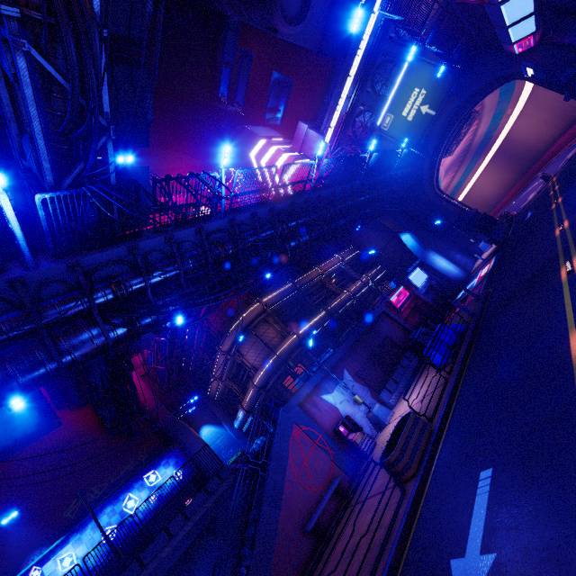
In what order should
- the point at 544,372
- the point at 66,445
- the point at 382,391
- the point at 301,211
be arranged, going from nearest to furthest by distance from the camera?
the point at 544,372, the point at 382,391, the point at 301,211, the point at 66,445

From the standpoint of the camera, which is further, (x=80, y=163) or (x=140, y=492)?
(x=140, y=492)

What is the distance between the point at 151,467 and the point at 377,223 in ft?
119

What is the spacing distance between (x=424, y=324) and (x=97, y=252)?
24.8 m

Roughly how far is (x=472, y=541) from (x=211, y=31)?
7337cm

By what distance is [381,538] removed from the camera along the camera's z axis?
772cm

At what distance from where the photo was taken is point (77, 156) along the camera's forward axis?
929cm

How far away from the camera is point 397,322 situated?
23453mm

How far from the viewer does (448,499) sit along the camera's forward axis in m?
6.80

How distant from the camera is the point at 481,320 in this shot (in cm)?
1499

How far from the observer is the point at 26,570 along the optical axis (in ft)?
55.3

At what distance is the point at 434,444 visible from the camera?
30.1 feet

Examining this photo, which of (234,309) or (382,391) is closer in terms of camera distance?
(382,391)

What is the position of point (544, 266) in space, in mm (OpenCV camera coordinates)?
(11264, -927, 12625)

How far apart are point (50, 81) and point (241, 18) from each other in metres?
46.6

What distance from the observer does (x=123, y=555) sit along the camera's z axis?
1474 cm

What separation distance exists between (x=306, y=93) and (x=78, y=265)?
51.0 meters

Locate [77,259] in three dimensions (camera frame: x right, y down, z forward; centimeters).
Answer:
(-695, -94, 952)

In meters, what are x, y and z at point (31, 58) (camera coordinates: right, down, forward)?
(-6.89, -6.16, 7.72)

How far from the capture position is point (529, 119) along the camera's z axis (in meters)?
40.8

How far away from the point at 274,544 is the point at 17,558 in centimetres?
1843

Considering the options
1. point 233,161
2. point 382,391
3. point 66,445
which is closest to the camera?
point 382,391

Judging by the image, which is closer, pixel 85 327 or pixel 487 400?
pixel 487 400
